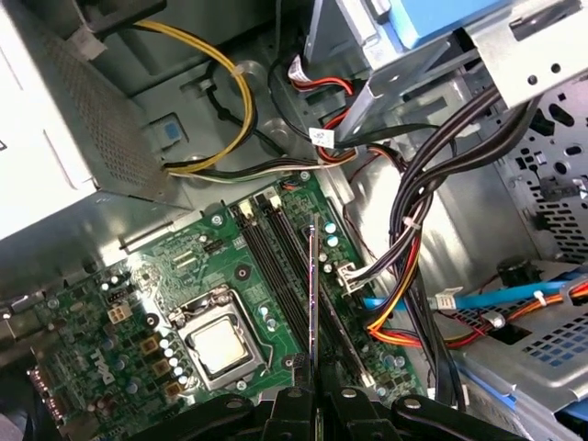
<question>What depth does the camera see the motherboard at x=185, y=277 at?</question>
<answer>The camera is 267 millimeters from the motherboard at x=185, y=277.</answer>
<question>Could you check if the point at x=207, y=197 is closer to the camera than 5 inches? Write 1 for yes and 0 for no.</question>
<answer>0</answer>
